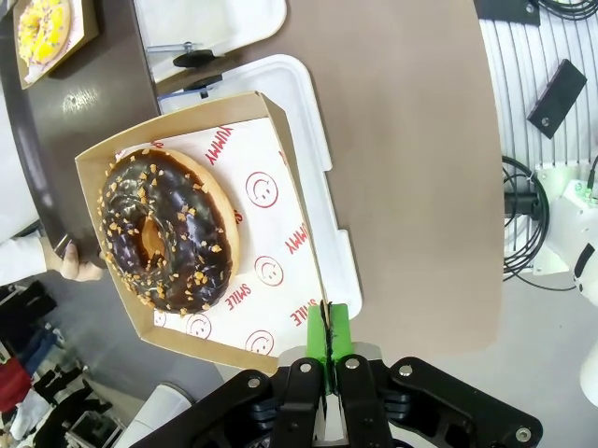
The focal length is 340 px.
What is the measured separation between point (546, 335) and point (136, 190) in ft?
6.39

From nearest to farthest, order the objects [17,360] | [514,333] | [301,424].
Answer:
[301,424] → [514,333] → [17,360]

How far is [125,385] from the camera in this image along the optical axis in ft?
10.62

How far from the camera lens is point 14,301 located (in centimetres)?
294.0

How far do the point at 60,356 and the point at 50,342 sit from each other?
0.38 metres

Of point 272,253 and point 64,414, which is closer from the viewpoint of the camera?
point 272,253

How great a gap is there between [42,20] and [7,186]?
39.6 cm

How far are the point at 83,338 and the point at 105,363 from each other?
373 millimetres

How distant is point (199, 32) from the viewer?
1.508ft

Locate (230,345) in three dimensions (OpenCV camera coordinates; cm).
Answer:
(-3.9, 6.8, 18.7)

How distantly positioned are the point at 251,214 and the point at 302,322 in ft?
0.20

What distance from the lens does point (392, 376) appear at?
98mm

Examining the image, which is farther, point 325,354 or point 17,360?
point 17,360

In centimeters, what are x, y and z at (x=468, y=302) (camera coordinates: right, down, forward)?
(30.5, 13.2, 54.1)

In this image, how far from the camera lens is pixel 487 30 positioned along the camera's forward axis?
0.45 metres

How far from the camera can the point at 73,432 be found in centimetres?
326.9

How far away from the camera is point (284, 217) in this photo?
0.15 m

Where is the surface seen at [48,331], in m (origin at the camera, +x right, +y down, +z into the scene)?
(-3.365, 1.391, 3.548)

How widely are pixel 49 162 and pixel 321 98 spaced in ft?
1.31

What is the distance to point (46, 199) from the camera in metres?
0.40

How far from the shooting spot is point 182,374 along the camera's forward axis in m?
2.60

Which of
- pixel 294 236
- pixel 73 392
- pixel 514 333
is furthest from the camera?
pixel 73 392
